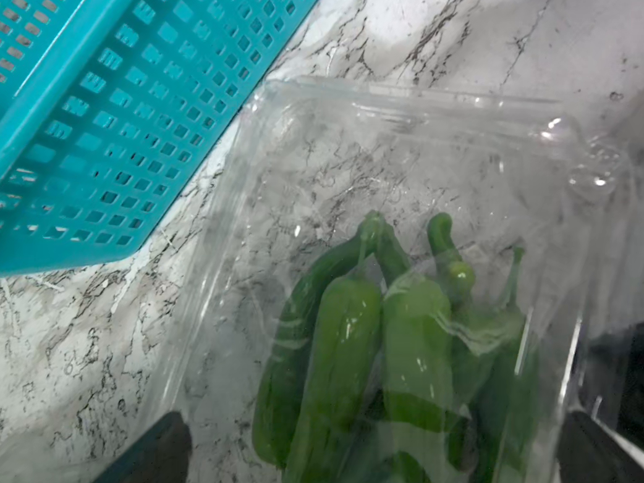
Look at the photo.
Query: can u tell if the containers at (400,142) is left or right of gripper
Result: Right, that's it.
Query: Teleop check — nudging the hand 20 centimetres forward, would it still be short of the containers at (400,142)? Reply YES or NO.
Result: NO
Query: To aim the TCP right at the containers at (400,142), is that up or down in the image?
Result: Should be up.
